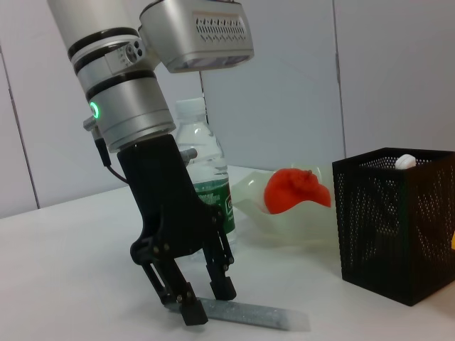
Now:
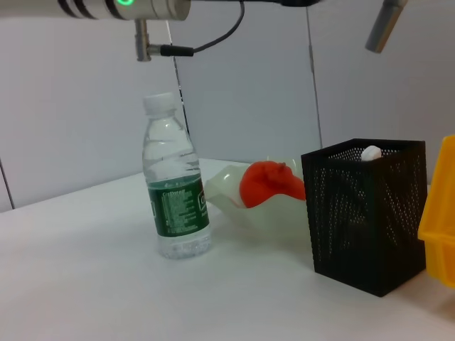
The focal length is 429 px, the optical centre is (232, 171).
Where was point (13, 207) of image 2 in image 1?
[39, 207]
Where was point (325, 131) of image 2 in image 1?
[350, 140]
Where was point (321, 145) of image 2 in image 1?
[346, 154]
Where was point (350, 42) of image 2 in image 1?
[377, 52]
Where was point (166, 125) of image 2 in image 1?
[197, 129]
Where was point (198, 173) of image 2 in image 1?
[226, 178]
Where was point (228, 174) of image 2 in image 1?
[253, 180]
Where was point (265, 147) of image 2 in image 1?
[287, 155]
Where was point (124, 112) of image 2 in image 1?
hidden
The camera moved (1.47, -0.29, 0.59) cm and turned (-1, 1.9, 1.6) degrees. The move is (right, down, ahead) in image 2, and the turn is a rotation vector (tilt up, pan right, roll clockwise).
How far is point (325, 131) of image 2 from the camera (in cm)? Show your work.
Match in image 1: (350, 140)
Lens distortion: small
Corrected for the turn = (350, 140) rotated by (1, -1.9, -1.6) degrees = (334, 130)
Disparity in x = 334 − 325 = 9 px, too small to triangulate
Depth ≈ 70.9 cm
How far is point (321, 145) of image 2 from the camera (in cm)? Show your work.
Match in image 1: (346, 154)
Lens distortion: small
Corrected for the turn = (346, 154) rotated by (1, -1.9, -1.6) degrees = (330, 144)
Disparity in x = 330 − 321 = 9 px, too small to triangulate
Depth ≈ 72.6 cm
